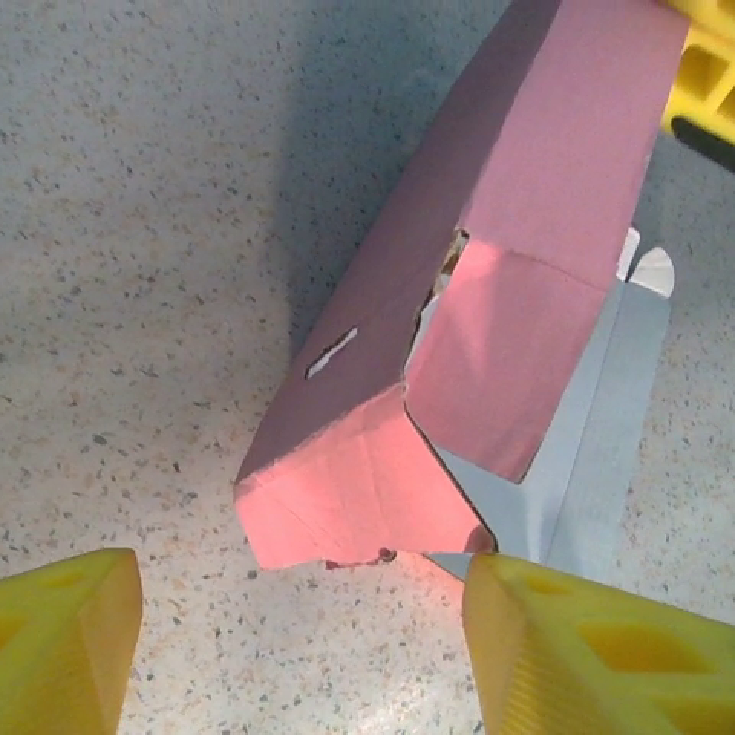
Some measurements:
offset from gripper axis to the paper box seen at (x=493, y=307) (centimeters; positive means right and down) = (3.2, -3.6)
end effector to the paper box seen at (x=493, y=307) axial (centimeters) = 2.7
